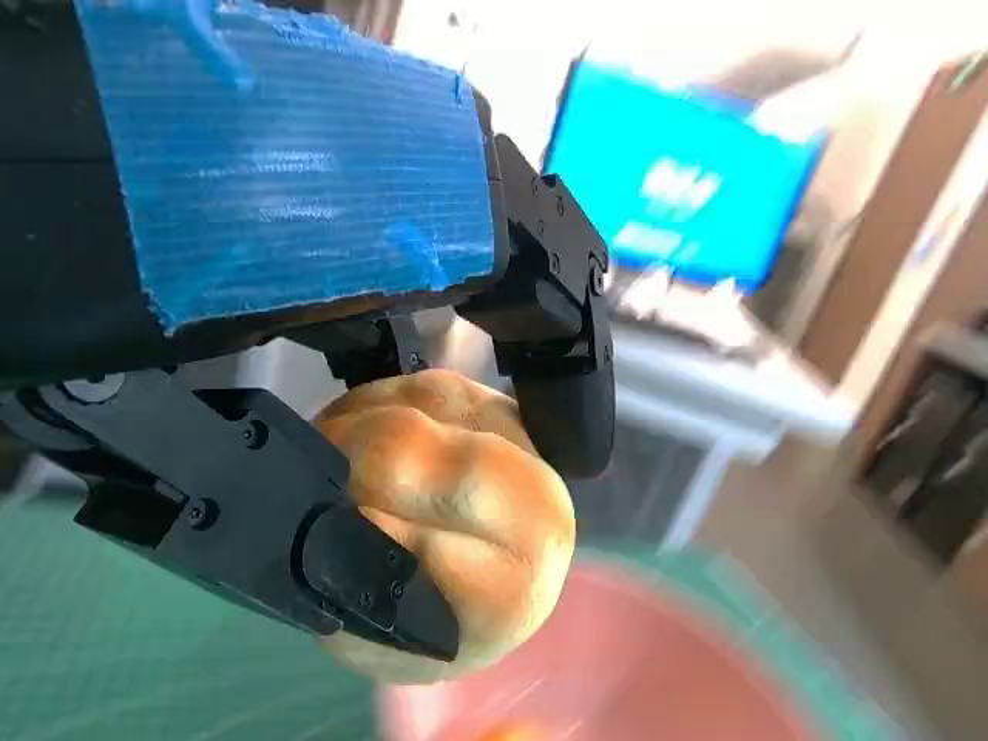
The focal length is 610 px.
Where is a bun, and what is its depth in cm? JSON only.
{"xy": [505, 502], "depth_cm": 11.8}
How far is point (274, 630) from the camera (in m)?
0.334
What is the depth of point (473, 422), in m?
0.139
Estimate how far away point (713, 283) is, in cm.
129.7
